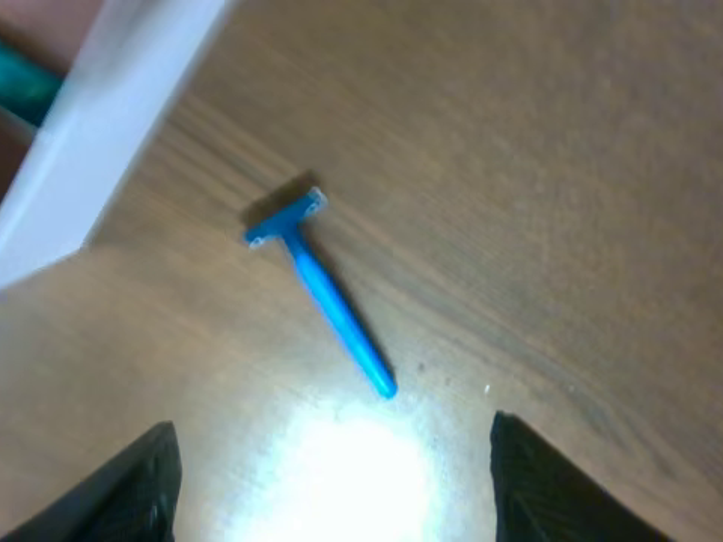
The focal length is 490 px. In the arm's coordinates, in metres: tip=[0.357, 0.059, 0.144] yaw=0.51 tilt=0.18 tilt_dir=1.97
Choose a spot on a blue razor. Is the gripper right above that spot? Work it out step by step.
Blue razor: at (279, 228)
Spot straight below the gripper: (312, 265)
Offset right in the image ~ -0.016 m
Offset up in the image ~ 0.017 m
Image right, in the arm's axes = (cos(yaw), sin(yaw)) = (cos(0.51), sin(0.51)) = (0.873, 0.488)
Image up, in the arm's axes = (-sin(yaw), cos(yaw)) = (-0.488, 0.873)
Move = offset right * image right + offset up * image up = -0.016 * (0.873, 0.488) + 0.017 * (-0.488, 0.873) = (-0.022, 0.007) m
Goal = tip + move = (0.357, 0.059) + (-0.022, 0.007) = (0.335, 0.066) m
Length of the move = sqrt((-0.022)**2 + 0.007**2) = 0.023 m
Lined up (within 0.02 m)? 0.023 >= 0.02, so no
